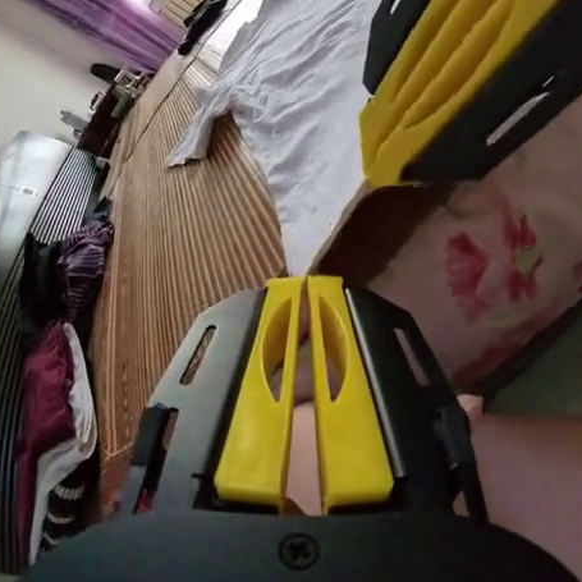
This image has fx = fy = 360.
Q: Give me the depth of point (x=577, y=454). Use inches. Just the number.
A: 5.9
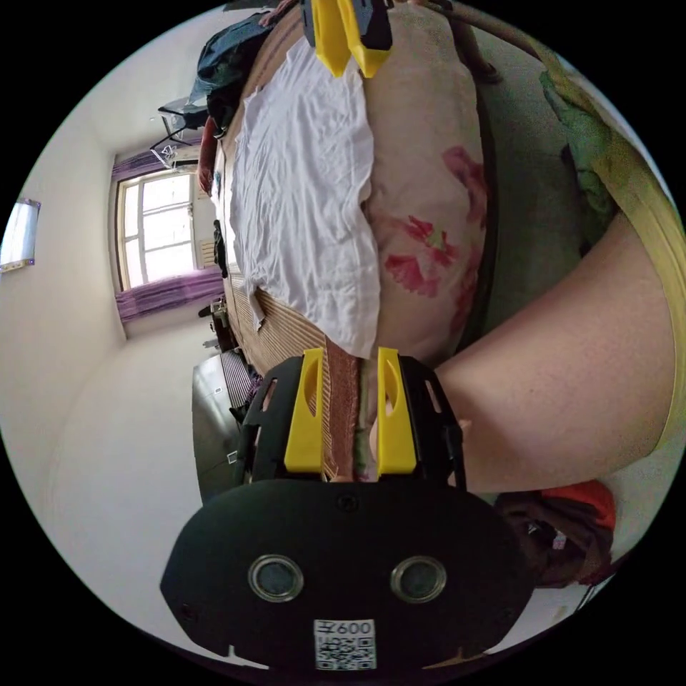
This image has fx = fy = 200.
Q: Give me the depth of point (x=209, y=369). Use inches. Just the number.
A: 87.9
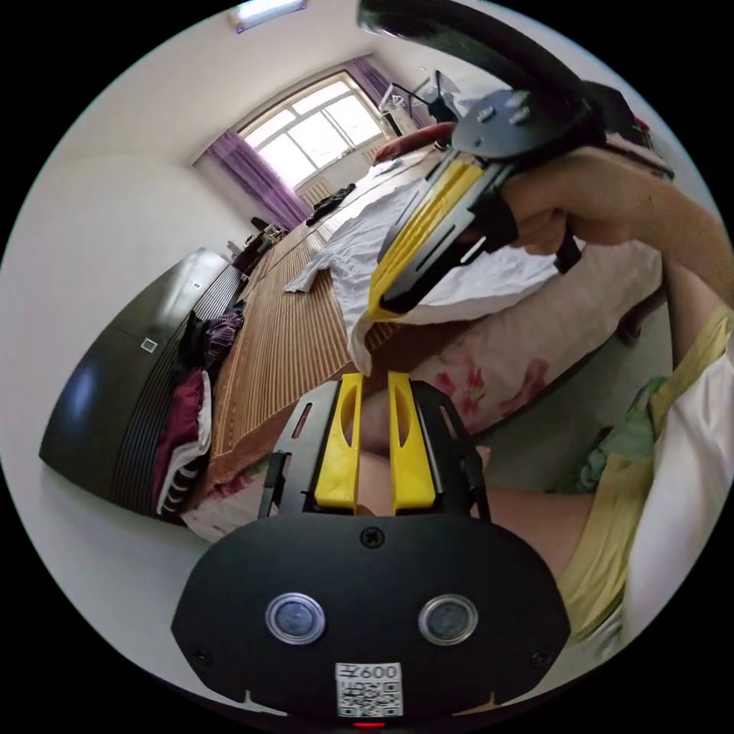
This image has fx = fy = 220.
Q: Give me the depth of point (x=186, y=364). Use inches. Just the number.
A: 34.6
